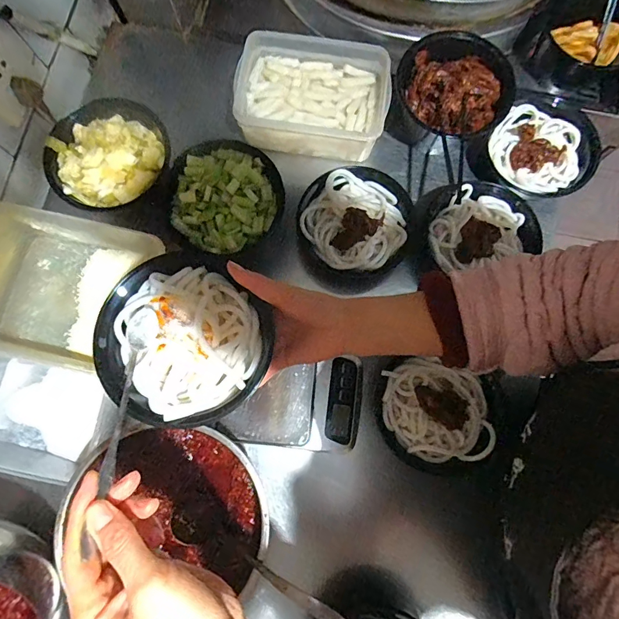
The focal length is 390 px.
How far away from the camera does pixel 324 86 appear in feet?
2.052

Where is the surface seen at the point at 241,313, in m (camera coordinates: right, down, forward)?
(-0.068, 0.004, 0.388)

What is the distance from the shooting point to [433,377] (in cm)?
52.5

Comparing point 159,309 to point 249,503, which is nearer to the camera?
point 159,309

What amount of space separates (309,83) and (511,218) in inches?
14.80

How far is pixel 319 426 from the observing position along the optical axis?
1.770 ft

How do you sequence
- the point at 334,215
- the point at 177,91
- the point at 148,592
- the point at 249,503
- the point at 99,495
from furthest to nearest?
the point at 177,91
the point at 334,215
the point at 249,503
the point at 99,495
the point at 148,592

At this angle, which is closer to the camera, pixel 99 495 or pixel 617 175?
pixel 99 495

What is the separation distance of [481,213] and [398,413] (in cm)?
33.1

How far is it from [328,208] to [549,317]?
0.335 metres

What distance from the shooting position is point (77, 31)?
0.660m

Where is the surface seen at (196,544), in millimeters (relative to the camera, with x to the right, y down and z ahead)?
(-140, 292, 483)

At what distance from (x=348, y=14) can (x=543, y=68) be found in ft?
1.223

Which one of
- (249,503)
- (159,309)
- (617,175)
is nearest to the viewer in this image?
(159,309)

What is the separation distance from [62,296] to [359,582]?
60.4cm

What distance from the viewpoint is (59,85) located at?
63.6 centimetres

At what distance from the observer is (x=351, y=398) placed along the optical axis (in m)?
0.555

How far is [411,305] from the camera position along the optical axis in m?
0.396

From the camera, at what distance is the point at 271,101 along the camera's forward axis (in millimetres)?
605

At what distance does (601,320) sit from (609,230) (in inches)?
65.71

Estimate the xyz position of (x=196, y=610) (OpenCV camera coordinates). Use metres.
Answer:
(-0.066, 0.176, 0.227)

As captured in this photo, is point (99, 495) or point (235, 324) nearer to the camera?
point (99, 495)

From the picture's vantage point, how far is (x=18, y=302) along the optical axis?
59.5 cm
